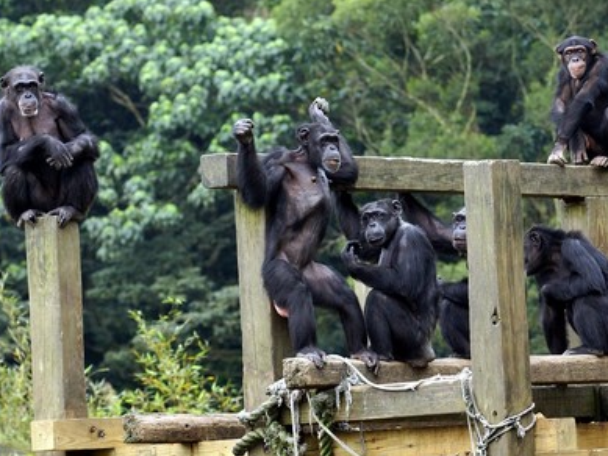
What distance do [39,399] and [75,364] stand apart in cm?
34

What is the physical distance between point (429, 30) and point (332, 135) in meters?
33.0

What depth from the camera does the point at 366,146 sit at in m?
53.8

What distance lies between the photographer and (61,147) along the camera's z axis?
77.3 ft

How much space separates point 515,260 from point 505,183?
13.8 inches

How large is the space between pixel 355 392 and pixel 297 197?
1.42m

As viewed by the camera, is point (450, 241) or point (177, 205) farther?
point (177, 205)

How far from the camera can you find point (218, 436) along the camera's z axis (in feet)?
73.4

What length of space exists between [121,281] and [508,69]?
633 cm

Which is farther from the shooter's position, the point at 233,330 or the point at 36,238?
the point at 233,330

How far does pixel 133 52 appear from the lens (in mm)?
53243

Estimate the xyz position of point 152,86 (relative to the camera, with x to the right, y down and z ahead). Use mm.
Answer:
(-2042, -1906, 52647)

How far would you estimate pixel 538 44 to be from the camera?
5414 centimetres

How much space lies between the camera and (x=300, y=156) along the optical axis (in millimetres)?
19922

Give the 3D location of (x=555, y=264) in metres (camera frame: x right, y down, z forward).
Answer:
(1.40, 0.20, 21.77)

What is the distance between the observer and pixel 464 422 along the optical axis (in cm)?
1843

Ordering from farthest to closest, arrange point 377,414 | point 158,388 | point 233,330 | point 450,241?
point 233,330
point 158,388
point 450,241
point 377,414

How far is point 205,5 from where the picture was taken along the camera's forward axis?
52789 mm

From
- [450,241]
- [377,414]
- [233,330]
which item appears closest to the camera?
[377,414]

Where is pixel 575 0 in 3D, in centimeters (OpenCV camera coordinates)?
(373, -312, 5357)

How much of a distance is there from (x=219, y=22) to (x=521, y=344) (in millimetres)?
36217

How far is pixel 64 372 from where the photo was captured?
22055mm

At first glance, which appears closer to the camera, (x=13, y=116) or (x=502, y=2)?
(x=13, y=116)
